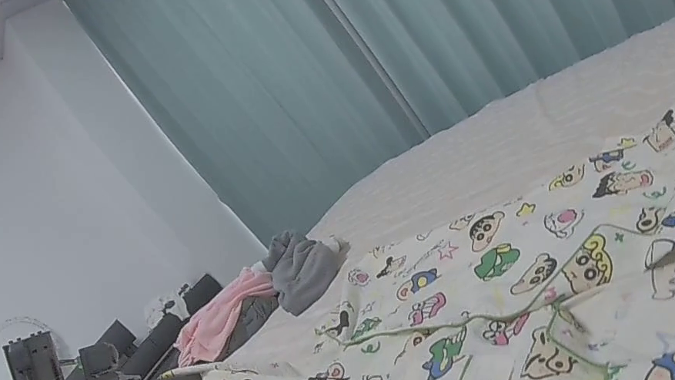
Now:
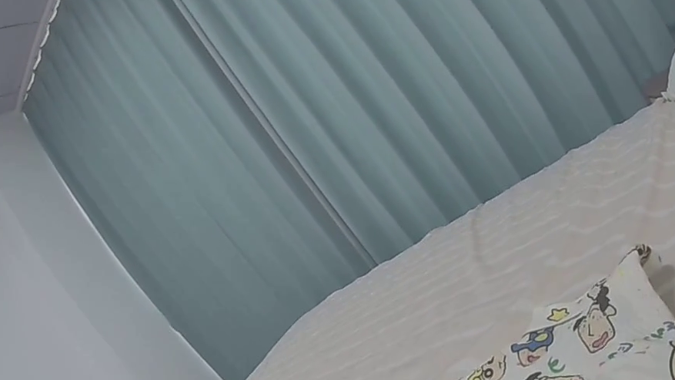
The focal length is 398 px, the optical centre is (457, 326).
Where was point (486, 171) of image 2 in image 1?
[547, 50]
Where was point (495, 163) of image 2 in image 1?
[556, 43]
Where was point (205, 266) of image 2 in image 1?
[256, 138]
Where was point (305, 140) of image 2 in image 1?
[365, 11]
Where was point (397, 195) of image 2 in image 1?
[456, 68]
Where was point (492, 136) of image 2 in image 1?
[556, 15]
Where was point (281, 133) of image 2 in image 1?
[340, 4]
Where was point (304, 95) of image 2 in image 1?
out of view
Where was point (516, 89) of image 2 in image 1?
out of view
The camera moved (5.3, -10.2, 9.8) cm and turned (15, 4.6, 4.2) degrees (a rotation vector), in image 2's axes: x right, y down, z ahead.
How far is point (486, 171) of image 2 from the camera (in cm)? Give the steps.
Same point in image 1: (547, 50)
Lens distortion: too large to triangulate
Depth ≈ 150.1 cm
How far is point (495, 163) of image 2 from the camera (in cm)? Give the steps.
Same point in image 1: (556, 43)
Lens distortion: too large to triangulate
Depth ≈ 148.0 cm
